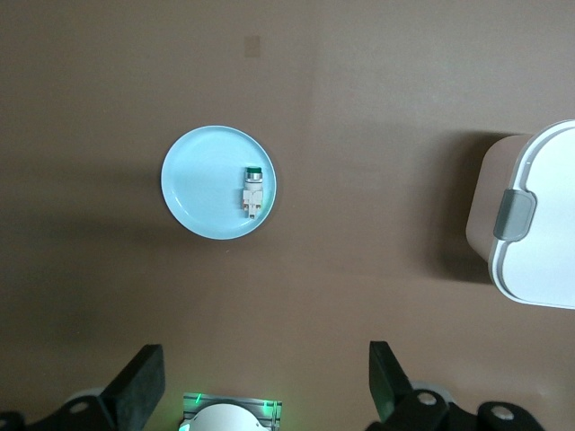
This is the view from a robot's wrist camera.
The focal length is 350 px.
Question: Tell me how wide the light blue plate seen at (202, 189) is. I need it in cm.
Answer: 18.9 cm

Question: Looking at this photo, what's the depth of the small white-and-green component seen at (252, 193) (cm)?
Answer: 54.4 cm

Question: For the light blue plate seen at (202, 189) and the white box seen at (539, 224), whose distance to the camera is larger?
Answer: The light blue plate

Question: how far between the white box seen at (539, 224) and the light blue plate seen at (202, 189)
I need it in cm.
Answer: 48.2 cm

